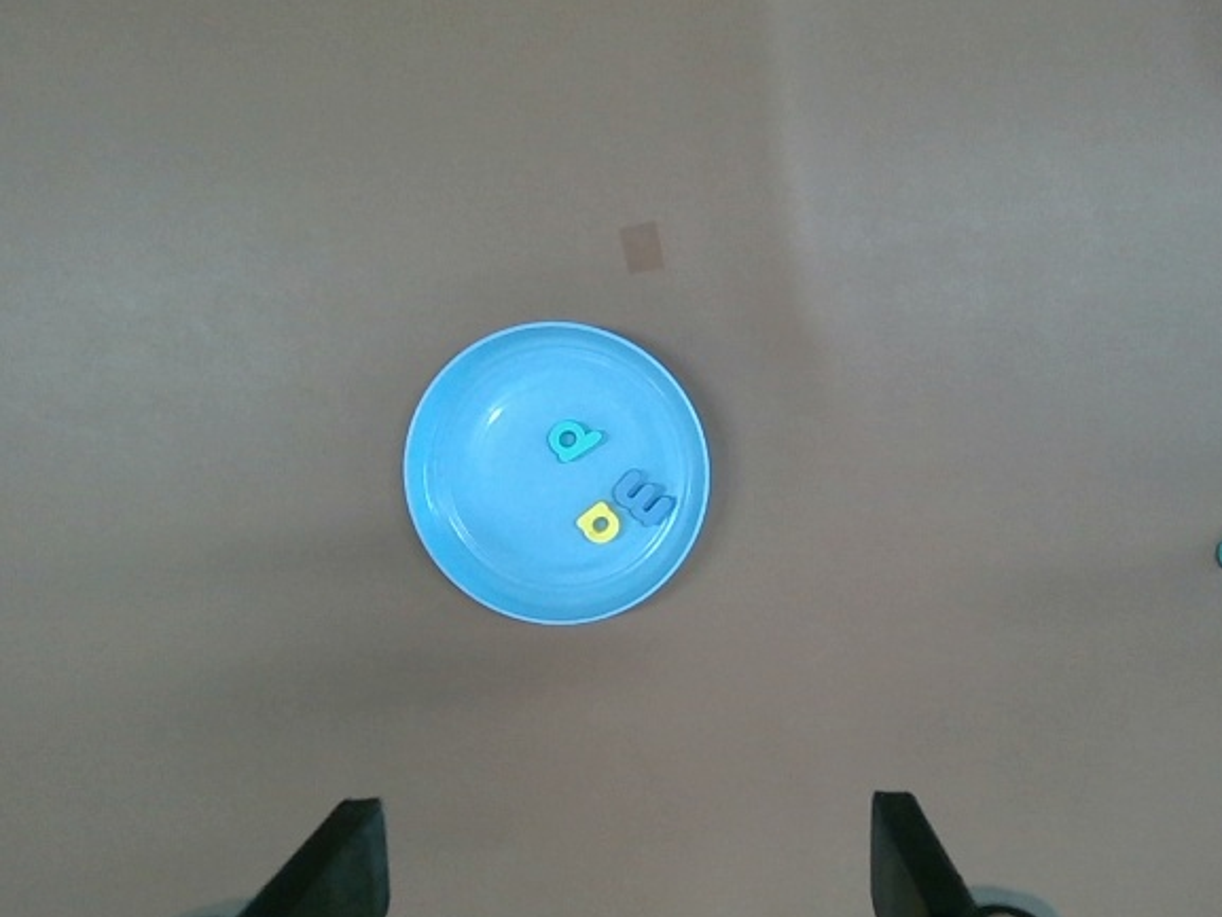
<question>Not the length, the width: how wide is the blue plate?</question>
<answer>Approximately 19.8 centimeters.</answer>
